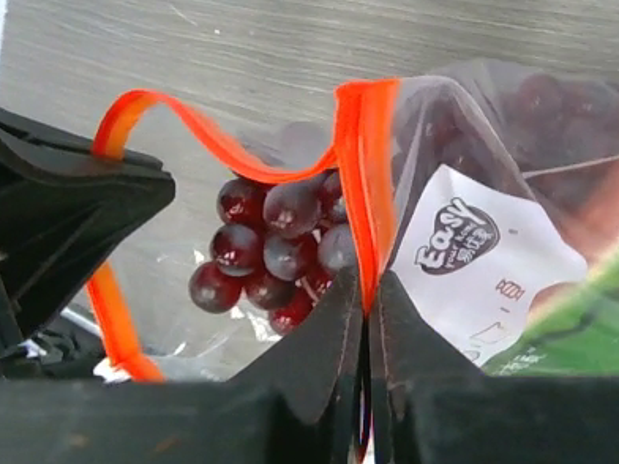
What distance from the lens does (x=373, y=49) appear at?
435 mm

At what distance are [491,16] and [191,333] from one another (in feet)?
1.175

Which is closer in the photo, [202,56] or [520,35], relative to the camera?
[520,35]

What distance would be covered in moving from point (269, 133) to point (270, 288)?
27.8 cm

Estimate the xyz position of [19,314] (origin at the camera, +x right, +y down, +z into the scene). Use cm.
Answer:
(-9.0, 2.6, 20.4)

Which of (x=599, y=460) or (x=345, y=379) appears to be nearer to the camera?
(x=599, y=460)

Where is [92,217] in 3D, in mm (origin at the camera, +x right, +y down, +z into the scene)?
(-70, -5, 211)

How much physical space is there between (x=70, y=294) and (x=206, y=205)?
319 millimetres

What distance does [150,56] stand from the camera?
21.91 inches

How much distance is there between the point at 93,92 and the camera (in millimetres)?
601

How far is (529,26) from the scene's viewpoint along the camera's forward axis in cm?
37.3

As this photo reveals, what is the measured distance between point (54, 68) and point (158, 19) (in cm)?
14.7

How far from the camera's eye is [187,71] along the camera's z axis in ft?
1.752

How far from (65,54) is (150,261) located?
0.225 metres

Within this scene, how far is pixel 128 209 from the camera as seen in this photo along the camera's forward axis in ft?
0.755

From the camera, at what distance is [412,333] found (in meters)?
0.100

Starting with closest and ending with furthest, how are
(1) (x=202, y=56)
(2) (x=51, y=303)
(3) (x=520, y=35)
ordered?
(2) (x=51, y=303) → (3) (x=520, y=35) → (1) (x=202, y=56)

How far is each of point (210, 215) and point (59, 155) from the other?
0.337 m

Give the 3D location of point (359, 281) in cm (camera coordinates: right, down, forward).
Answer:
(1.1, 1.0, 13.1)

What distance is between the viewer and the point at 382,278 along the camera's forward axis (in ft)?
0.433

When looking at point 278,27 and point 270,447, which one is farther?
point 278,27

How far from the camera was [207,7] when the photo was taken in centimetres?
51.6

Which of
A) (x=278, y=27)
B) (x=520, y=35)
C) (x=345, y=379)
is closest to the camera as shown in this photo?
(x=345, y=379)
